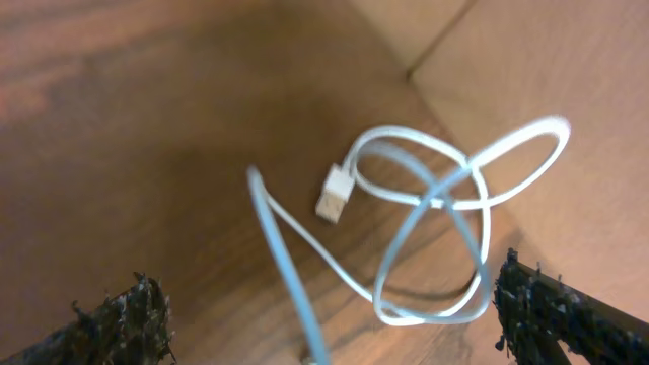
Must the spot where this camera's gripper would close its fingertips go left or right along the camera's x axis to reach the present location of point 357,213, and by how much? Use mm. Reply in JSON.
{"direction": "right", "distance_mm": 19}

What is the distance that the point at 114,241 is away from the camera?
0.140 metres

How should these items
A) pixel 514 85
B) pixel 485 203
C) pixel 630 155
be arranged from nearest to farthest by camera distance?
pixel 630 155, pixel 514 85, pixel 485 203

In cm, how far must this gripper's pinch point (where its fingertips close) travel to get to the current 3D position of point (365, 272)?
7.3

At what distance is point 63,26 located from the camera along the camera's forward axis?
162 mm

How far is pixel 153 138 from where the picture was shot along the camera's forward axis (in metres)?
0.157

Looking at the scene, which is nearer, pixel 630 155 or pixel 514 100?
pixel 630 155

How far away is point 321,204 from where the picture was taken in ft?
0.536

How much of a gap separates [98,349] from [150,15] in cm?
17.2

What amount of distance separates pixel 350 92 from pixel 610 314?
6.08 inches

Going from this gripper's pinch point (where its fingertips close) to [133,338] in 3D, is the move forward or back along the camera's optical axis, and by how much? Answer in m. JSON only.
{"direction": "back", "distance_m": 0.019}

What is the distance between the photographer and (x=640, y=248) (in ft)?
0.475

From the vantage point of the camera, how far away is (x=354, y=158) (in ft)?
0.584

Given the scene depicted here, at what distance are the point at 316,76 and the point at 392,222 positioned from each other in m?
0.093

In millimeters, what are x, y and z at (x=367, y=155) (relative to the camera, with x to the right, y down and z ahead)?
(25, -14, 182)

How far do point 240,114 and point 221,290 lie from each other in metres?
0.087

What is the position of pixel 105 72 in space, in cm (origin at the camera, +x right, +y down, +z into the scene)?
(-10.6, -5.4, 16.1)

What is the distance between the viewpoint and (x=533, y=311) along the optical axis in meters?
0.074

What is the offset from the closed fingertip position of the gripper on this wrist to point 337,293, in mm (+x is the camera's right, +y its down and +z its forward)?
(8, 19, 62)

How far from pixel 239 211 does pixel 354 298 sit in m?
0.069

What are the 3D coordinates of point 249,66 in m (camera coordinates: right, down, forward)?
(-0.039, -0.063, 0.181)

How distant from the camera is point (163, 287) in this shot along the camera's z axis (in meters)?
0.140

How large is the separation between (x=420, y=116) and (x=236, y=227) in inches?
4.88

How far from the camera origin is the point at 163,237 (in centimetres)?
14.5

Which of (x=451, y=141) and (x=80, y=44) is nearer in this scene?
(x=80, y=44)

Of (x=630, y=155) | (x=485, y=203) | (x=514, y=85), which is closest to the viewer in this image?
(x=630, y=155)

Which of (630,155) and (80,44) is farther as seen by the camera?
(80,44)
